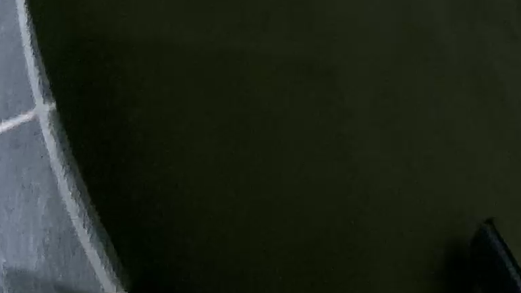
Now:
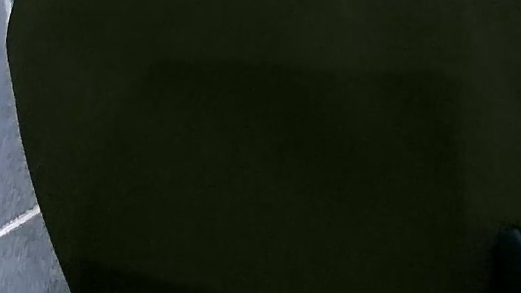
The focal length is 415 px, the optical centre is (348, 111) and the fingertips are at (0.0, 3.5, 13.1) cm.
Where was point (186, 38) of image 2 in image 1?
out of view
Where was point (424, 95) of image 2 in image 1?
[397, 73]
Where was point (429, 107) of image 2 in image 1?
[399, 83]
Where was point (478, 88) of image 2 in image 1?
[438, 77]
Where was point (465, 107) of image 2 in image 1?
[427, 90]
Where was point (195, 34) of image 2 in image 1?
out of view
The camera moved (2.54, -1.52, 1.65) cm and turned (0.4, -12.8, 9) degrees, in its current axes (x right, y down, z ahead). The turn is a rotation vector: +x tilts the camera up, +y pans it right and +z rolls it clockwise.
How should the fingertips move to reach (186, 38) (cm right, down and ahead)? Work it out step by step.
Match in image 1: out of view, so can't triangulate
Depth: about 11.3 cm
Right of the camera: about -4.7 cm
Down from the camera: about -2.1 cm
From the fingertips = (right, down, depth) - fingertips = (-4.7, -2.1, 11.3) - (0.0, 3.5, 13.1) = (-4.7, -5.6, -1.8) cm
Between the fingers? no
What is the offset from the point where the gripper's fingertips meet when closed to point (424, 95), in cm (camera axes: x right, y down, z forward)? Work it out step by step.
Match in image 1: (397, 73)
Lens distortion: small
Corrected for the turn = (397, 73) rotated by (-0.4, 12.8, -9) degrees = (488, 59)
Shift in x = 488 - 424 = 64 px
Pixels from centre = 488 - 348 = 140 px
Depth = (focal length * move right - pixels from centre * move ahead) / shift = (415 * 2.54 - 140 * 1.65) / 64 = (1054.1 - 231) / 64 = 823.1 / 64 = 12.9 cm
Right of the camera = (x - centre x) * depth / focal length = (424 - 348) * 12.9 / 415 = 2.4 cm
Down from the camera = (y - centre y) * depth / focal length = (95 - 111) * 12.9 / 415 = -0.5 cm
From the fingertips = (right, down, depth) - fingertips = (2.4, -0.5, 12.9) - (0.0, 3.5, 13.1) = (2.4, -4.0, -0.2) cm
Between the fingers? no
